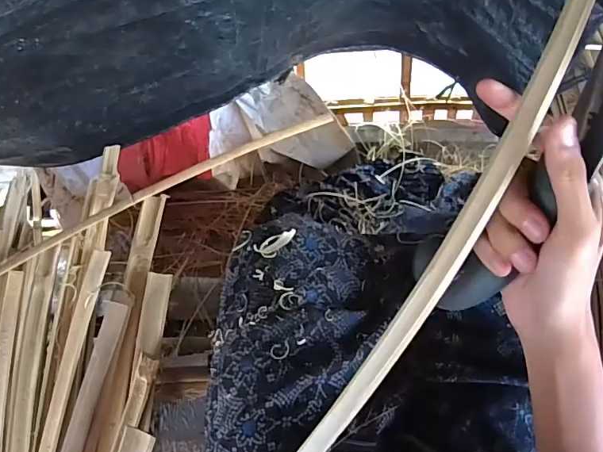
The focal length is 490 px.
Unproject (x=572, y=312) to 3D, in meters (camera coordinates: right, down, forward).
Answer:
(0.162, 0.047, 0.255)

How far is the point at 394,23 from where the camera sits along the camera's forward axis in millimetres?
745

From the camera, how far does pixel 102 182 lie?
0.641m

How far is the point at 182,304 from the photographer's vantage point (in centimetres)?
108.2

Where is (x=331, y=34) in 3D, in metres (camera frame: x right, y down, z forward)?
(0.052, -0.313, 0.751)

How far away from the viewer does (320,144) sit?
3.658 ft

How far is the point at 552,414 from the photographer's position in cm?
29.1

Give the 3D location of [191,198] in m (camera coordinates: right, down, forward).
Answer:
(-0.273, -0.071, 1.197)

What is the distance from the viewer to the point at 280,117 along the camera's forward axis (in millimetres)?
1033

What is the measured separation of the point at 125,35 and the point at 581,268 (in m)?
0.544

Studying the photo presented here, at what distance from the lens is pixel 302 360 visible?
0.491m

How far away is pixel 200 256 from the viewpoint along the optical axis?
3.624 feet

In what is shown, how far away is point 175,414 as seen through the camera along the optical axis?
0.576 meters
